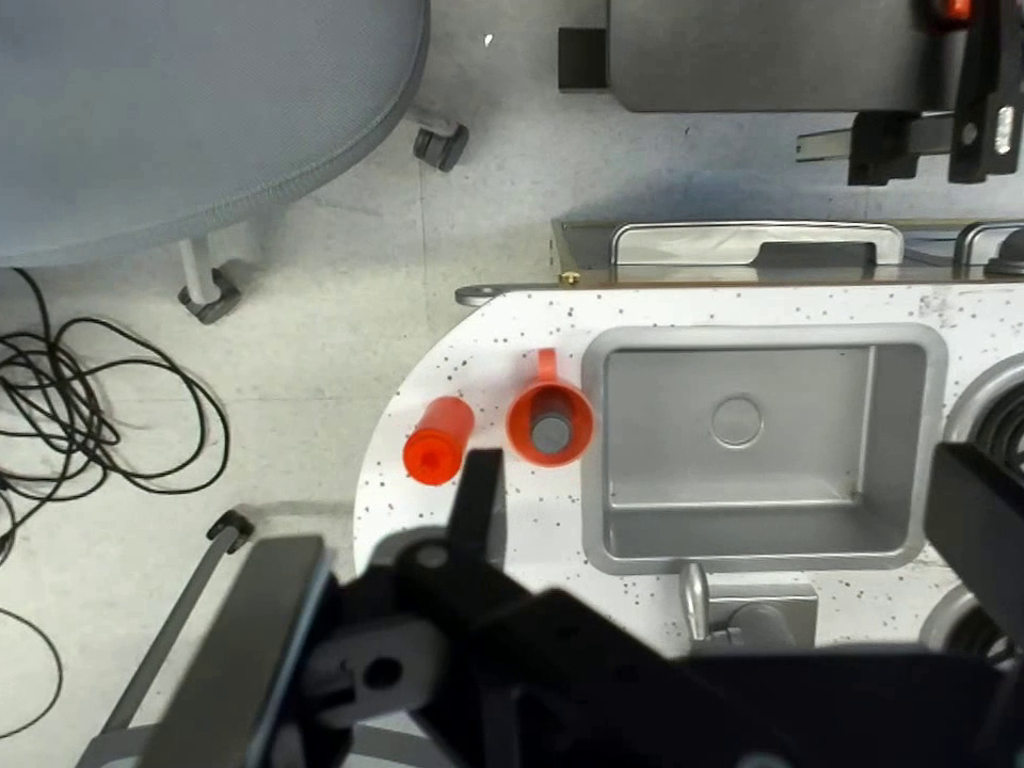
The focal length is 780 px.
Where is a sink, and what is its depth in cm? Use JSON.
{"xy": [758, 336], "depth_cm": 53.1}
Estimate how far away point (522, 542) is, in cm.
56.2
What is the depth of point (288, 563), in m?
0.108
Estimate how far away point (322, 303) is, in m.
1.071
